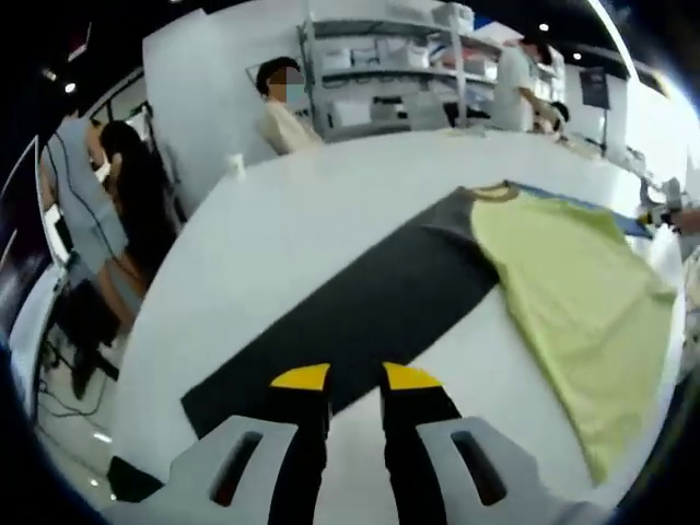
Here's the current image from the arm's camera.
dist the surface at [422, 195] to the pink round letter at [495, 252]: No pink round letter in view.
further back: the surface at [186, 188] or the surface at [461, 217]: The surface at [186, 188].
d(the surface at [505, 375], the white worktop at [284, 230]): 33.4 centimetres.
